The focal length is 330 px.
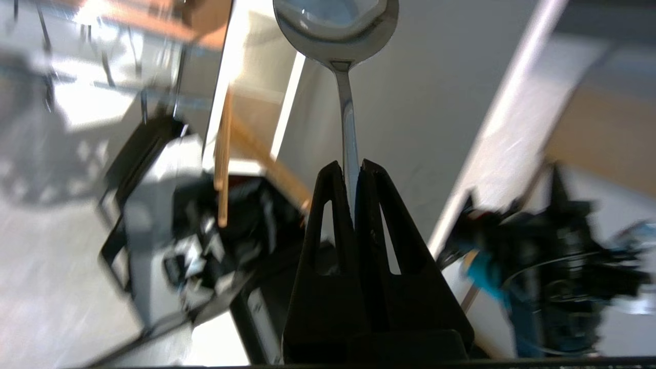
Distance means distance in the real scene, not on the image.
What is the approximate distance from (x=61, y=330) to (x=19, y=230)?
1.162 ft

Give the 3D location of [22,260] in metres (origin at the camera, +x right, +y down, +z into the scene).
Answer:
(-0.741, 0.176, 0.816)

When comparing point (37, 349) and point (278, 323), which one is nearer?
point (278, 323)

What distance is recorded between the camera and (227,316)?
17.83 inches

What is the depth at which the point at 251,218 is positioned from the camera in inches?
32.93

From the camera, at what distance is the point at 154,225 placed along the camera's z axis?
0.679 m

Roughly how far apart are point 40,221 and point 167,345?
0.619 metres

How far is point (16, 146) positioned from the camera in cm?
71.0

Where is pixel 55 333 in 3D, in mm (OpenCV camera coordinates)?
(-768, 413, 948)

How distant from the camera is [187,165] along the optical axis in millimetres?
660

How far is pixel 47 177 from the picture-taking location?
0.763 m

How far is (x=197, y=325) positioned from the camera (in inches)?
17.15

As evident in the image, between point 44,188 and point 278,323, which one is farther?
point 44,188

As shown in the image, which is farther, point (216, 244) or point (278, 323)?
point (216, 244)

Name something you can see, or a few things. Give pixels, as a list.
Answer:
- slim silver metal spoon (340, 31)

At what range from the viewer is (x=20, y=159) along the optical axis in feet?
2.374

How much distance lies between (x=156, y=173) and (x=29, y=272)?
0.520 meters

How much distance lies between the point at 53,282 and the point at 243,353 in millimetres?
728
